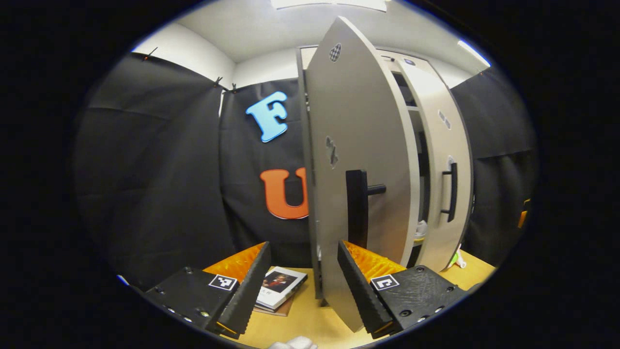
Q1. Which is further off, the point at x=216, y=114 or the point at x=200, y=120?
A. the point at x=216, y=114
B. the point at x=200, y=120
A1. A

Q2. Which is further off, the point at x=299, y=69 or the point at x=191, y=114?
A. the point at x=299, y=69
B. the point at x=191, y=114
A2. B

Q3. Which is further off, the point at x=236, y=70 or the point at x=190, y=197?
A. the point at x=236, y=70
B. the point at x=190, y=197
A3. A

Q4. depth from camera for the point at x=271, y=118
A. 149.9 centimetres
B. 89.2 centimetres
A4. B

Q5. How far is it from the point at x=190, y=197 over to the point at x=216, y=114?
A. 60.1 centimetres
B. 29.0 centimetres
C. 124.7 centimetres
A5. A

